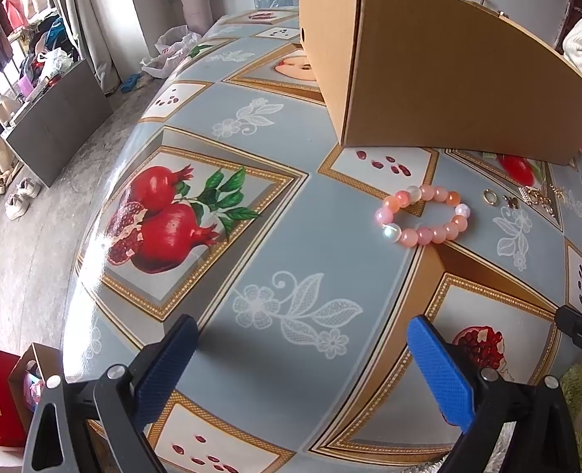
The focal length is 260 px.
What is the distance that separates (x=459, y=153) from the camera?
0.16m

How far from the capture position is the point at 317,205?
0.14 meters

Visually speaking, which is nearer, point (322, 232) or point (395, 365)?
point (395, 365)

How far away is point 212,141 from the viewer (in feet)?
0.57

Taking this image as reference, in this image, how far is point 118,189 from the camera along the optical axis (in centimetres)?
16.0

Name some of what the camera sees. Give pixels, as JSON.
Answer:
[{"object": "ring", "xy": [491, 196]}, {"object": "bracelet", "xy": [424, 215]}]

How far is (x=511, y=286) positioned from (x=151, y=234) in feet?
0.73

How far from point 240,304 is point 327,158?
0.345 feet

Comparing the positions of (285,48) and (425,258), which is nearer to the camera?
(425,258)

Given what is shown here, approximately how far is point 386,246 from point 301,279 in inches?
1.90

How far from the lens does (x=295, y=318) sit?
115 millimetres

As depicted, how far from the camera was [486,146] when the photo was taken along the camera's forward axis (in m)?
0.16

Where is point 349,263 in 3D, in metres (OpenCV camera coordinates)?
(0.029, 0.014, 0.127)

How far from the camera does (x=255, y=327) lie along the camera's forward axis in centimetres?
11.4

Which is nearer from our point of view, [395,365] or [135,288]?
[395,365]

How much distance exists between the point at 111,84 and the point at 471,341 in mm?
1997

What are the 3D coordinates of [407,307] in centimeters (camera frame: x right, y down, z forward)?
(5.7, 3.4, 11.4)

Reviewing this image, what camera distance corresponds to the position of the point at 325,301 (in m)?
0.12
